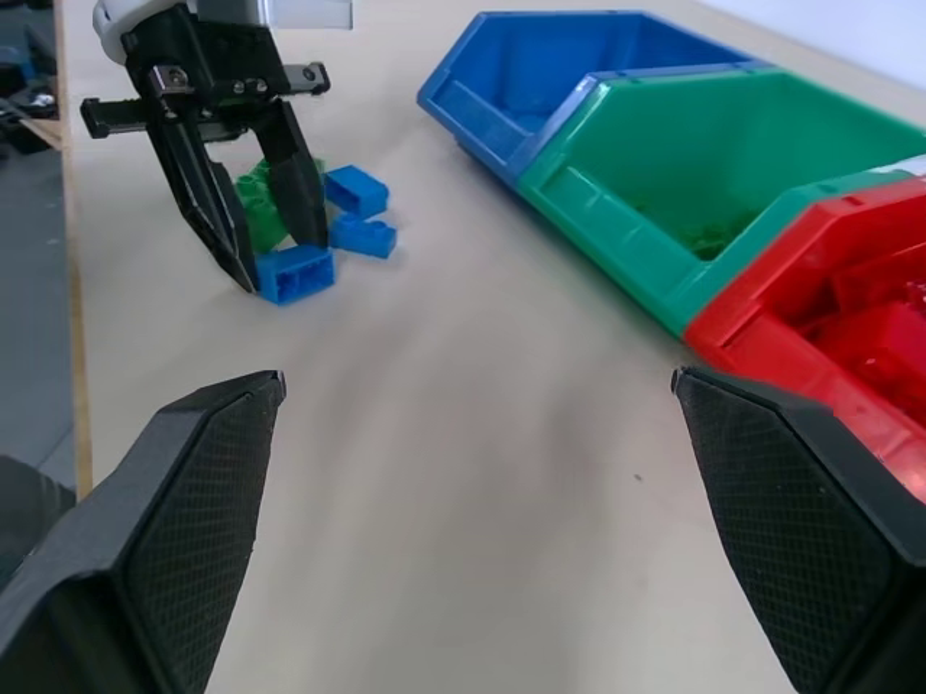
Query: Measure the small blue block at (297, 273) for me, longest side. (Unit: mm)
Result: around 32 millimeters
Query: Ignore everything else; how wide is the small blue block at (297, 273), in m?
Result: Around 0.021 meters, I'd say.
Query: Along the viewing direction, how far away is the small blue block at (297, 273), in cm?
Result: About 24.1 centimeters.
